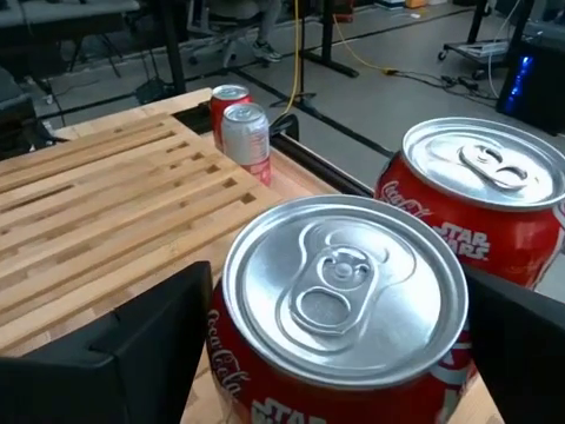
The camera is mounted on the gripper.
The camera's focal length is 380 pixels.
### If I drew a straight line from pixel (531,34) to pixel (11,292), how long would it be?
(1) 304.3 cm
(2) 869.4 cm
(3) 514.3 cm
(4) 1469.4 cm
(1)

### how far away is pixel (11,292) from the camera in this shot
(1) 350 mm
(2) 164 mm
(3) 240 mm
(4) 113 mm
(3)

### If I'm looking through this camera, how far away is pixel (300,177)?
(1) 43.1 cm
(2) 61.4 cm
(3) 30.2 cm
(2)

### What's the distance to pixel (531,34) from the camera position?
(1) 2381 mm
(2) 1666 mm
(1)

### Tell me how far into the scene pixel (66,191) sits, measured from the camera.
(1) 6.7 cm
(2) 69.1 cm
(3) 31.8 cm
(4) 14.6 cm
(3)

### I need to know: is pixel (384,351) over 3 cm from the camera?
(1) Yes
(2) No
(1)

